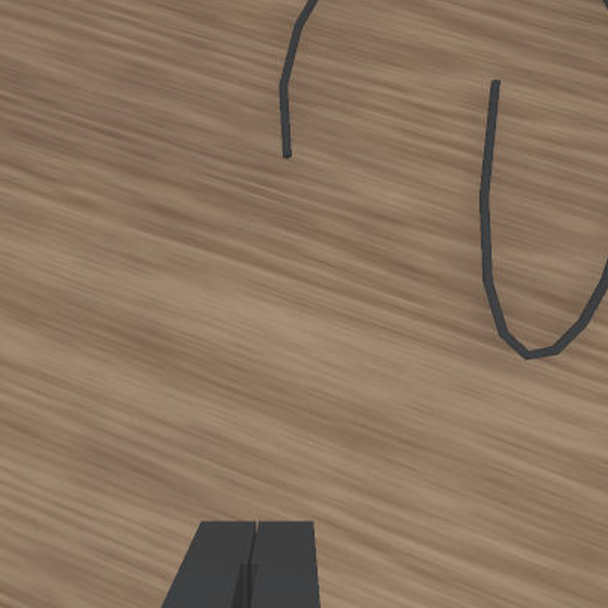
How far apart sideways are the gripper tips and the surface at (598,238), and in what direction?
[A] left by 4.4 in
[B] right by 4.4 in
B
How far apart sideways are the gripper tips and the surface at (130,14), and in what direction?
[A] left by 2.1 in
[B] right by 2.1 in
A
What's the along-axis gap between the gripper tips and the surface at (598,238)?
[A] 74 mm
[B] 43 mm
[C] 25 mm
B
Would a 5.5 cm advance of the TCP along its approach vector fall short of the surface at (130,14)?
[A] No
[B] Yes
B
